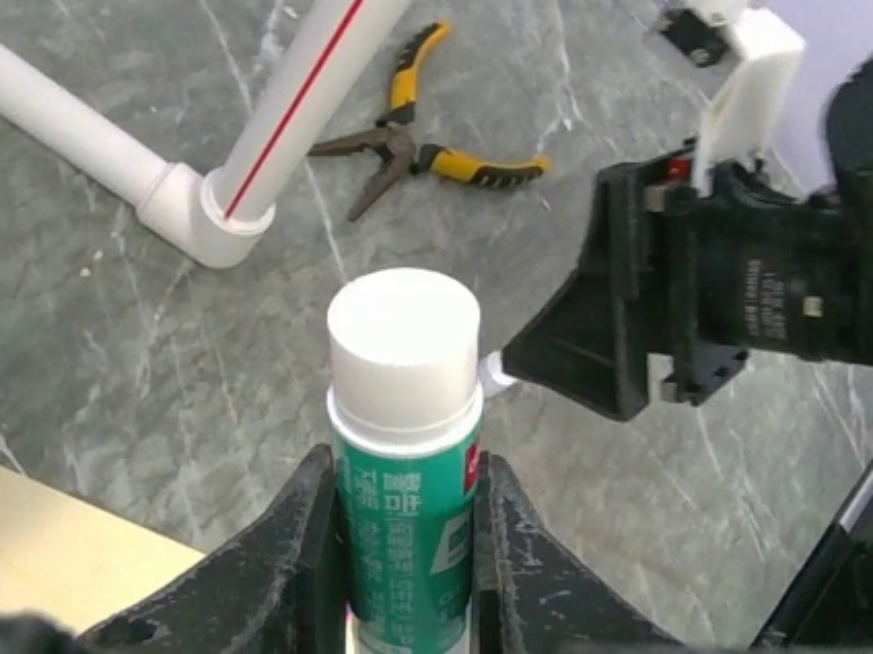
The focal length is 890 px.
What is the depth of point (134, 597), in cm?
35.0
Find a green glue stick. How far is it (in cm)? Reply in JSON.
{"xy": [402, 317], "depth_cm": 10.0}
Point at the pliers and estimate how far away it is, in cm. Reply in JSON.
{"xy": [406, 161], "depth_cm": 49.5}
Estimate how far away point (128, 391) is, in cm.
38.0
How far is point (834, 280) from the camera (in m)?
0.310
